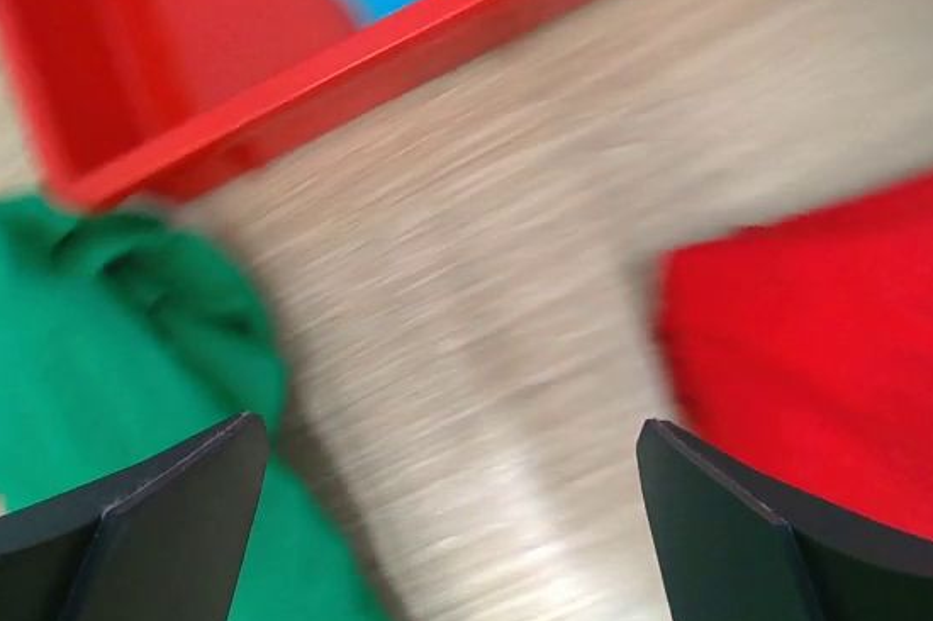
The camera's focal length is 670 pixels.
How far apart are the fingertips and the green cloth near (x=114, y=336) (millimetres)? 196 millimetres.
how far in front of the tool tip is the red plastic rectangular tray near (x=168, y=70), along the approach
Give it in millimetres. 281 millimetres.
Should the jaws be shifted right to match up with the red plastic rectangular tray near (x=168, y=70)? No.
